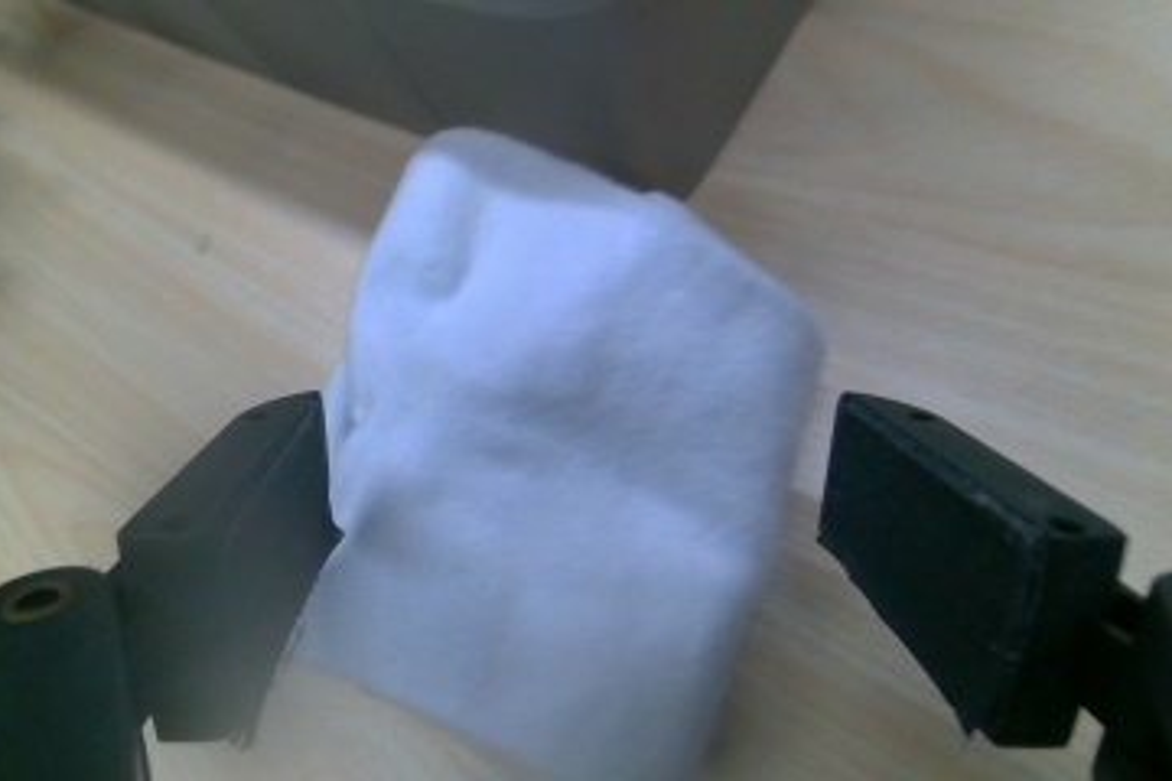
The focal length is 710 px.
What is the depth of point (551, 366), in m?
0.134
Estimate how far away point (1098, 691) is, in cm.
6.3
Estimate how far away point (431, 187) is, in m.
0.140
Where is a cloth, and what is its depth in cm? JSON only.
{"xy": [564, 489], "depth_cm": 13.5}
